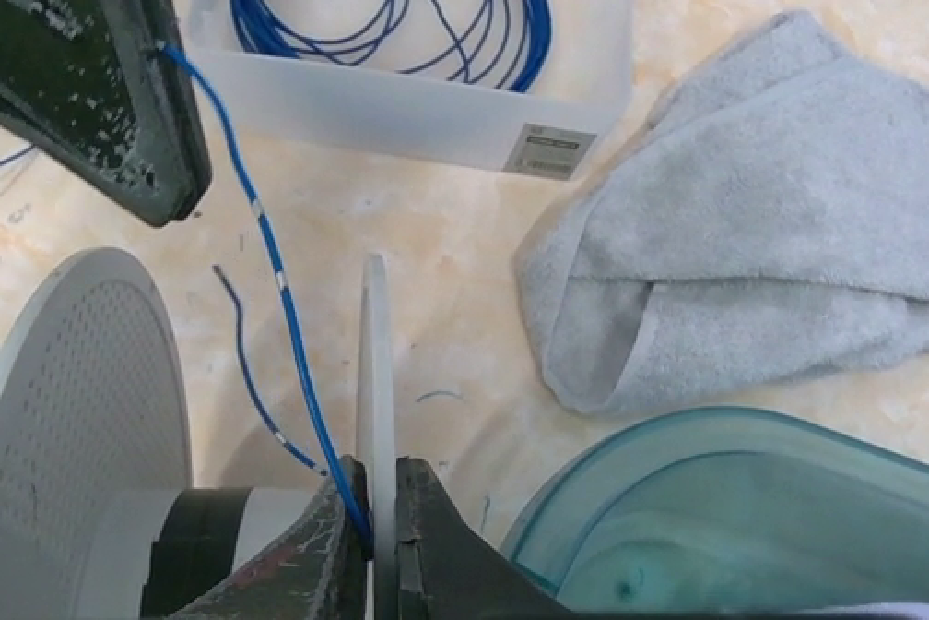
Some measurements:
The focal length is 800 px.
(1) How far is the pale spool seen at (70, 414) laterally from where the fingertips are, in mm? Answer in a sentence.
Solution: The left/right displacement of the pale spool seen at (70, 414) relative to the tool tip is 63 millimetres to the left.
